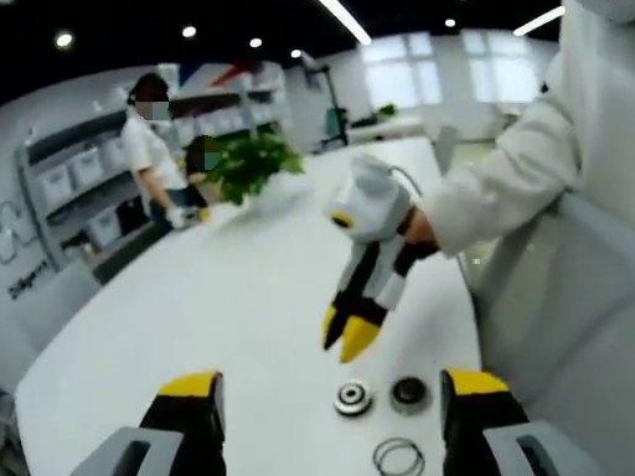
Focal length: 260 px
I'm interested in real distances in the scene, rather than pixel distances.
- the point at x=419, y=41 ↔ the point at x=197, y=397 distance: 5694mm
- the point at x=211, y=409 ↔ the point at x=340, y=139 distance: 2207mm
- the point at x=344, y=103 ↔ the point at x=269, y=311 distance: 5258mm
